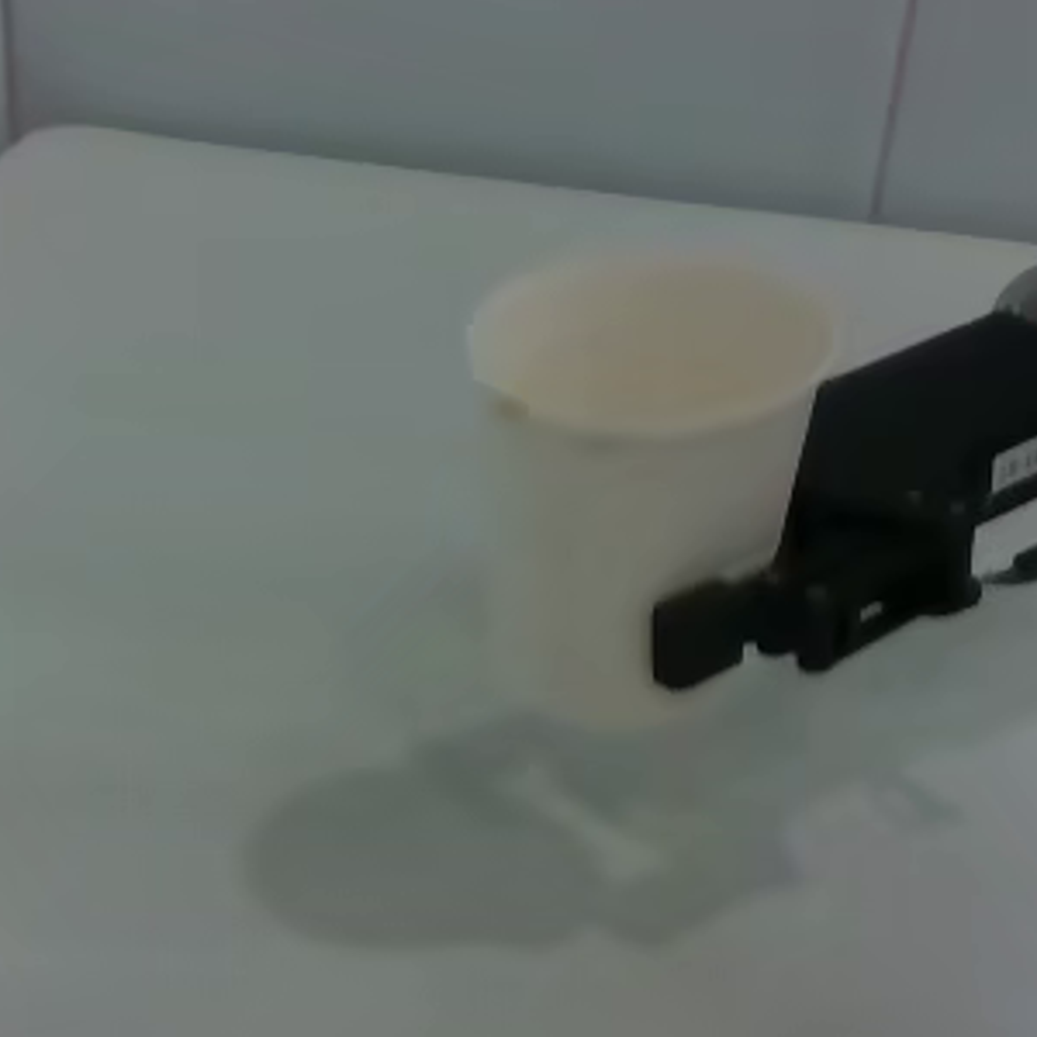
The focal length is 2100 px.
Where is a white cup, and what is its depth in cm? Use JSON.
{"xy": [648, 381], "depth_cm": 43.2}
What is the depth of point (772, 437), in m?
0.41
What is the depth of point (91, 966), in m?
0.47
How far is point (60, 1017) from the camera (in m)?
0.46
